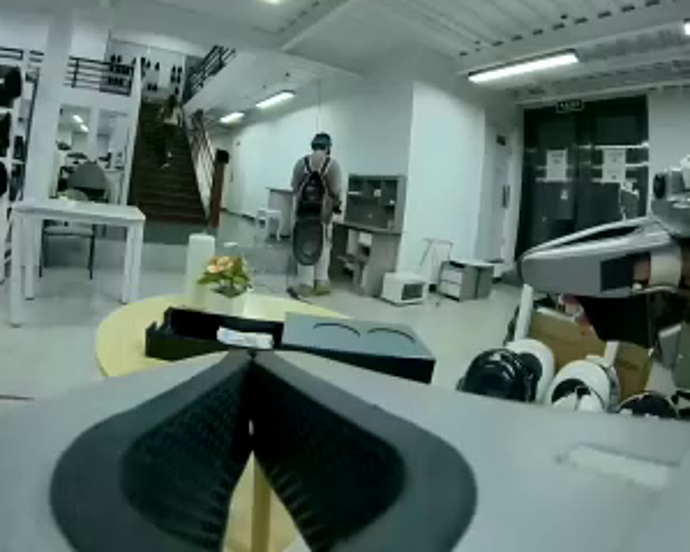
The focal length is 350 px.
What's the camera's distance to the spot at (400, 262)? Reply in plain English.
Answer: Seen from the camera, the spot at (400, 262) lies at a depth of 3.99m.
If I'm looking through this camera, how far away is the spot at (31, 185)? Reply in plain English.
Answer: Measured from the camera, the spot at (31, 185) is 2.27m away.
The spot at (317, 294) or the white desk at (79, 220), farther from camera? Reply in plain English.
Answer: Out of the spot at (317, 294) and the white desk at (79, 220), the one further from the camera is the spot at (317, 294).
